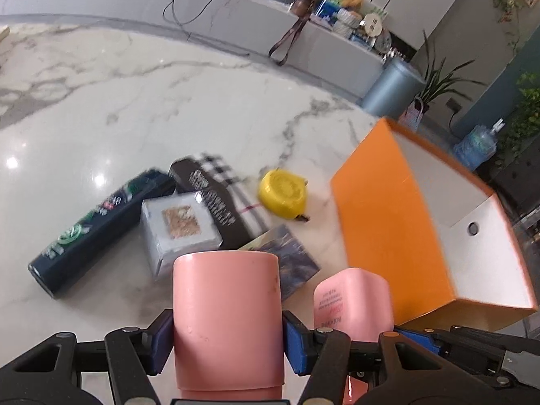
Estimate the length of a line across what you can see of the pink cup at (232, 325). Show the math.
Physical size ~ 4.7 cm
Edge pixels: (173, 328), (282, 324)
Size in the image = sqrt((282 - 173)**2 + (328 - 324)**2) = 109 px
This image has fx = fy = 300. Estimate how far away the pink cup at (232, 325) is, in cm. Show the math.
Depth = focal length * physical size / size in the image = 300 * 4.7 / 109 = 12.9 cm
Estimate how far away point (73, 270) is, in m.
0.194
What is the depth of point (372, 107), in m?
1.517
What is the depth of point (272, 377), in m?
0.117
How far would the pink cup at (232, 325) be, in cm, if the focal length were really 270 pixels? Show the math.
Depth = focal length * physical size / size in the image = 270 * 4.7 / 109 = 11.6 cm
